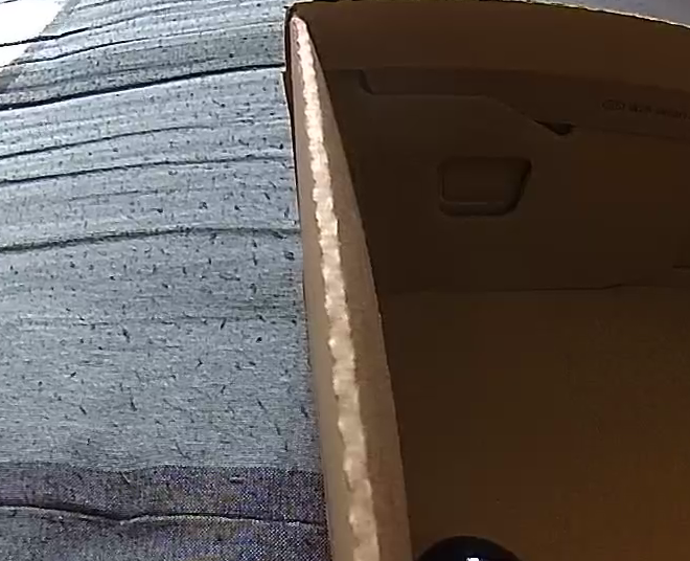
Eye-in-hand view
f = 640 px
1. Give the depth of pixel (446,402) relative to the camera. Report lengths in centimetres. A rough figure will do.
Roughly 20 cm.
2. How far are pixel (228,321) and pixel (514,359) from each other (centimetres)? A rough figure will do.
approx 10 cm
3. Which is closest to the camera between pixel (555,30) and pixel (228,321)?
Pretty sure it's pixel (555,30).
